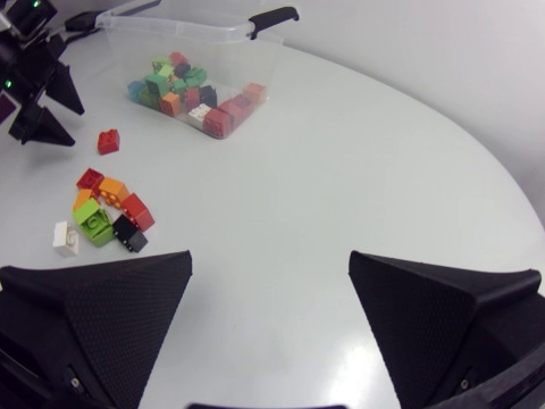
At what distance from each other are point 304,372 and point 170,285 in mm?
198

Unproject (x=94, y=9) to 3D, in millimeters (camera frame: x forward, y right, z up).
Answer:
(729, -847, 903)

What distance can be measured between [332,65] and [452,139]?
0.34 meters

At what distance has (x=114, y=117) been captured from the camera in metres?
0.38

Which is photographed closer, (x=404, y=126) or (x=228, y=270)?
(x=228, y=270)

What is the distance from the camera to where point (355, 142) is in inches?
15.72

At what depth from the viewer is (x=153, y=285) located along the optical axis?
0.07 meters

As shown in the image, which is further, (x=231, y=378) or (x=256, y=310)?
(x=256, y=310)

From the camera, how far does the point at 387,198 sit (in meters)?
0.34

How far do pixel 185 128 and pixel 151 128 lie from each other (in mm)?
58

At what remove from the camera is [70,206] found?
275 millimetres

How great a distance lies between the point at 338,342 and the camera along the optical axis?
233mm

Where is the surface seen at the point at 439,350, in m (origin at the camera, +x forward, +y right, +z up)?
(0.046, 0.041, -0.037)

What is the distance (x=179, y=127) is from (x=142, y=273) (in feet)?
1.15

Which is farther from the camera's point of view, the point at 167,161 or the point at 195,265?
the point at 167,161

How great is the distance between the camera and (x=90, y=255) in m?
0.25

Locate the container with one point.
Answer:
[182,21]

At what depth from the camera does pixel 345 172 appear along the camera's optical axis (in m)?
0.36
